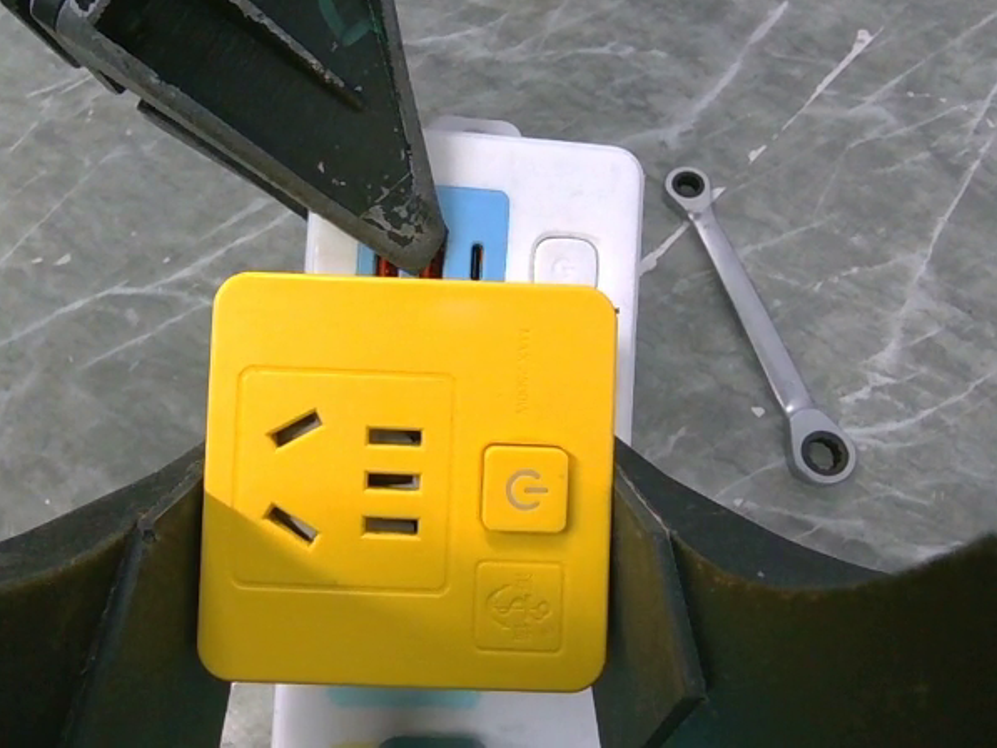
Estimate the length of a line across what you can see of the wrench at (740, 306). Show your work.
Actual size ≈ 13.7 cm
Edges: (669, 174), (836, 482)
Apparent size = √((836 - 669)² + (482 - 174)²) = 350 px
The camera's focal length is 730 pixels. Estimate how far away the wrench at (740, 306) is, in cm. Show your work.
Depth = focal length × actual size / apparent size = 730 × 13.7 / 350 = 28.6 cm
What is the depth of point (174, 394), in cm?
29.4
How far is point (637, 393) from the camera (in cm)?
27.7
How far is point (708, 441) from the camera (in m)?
0.27
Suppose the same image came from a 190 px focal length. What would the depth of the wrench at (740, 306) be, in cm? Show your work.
Depth = focal length × actual size / apparent size = 190 × 13.7 / 350 = 7.4 cm
